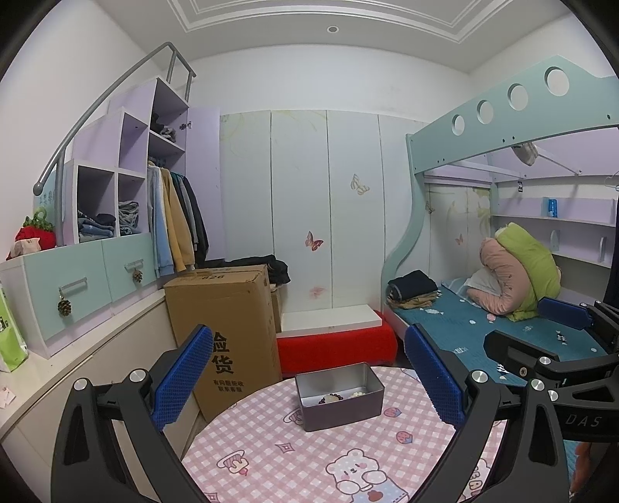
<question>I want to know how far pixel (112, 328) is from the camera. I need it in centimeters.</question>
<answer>57.6 centimeters from the camera.</answer>
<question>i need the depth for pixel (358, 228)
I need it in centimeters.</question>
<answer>About 169.3 centimeters from the camera.</answer>
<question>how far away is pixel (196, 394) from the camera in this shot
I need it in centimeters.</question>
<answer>About 101.2 centimeters from the camera.</answer>
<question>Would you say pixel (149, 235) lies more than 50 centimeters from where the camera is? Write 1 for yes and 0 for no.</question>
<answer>1</answer>
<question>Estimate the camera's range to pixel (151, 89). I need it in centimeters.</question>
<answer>85.1 centimeters from the camera.</answer>
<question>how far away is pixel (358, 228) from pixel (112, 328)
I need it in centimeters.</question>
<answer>~157.9 centimeters</answer>
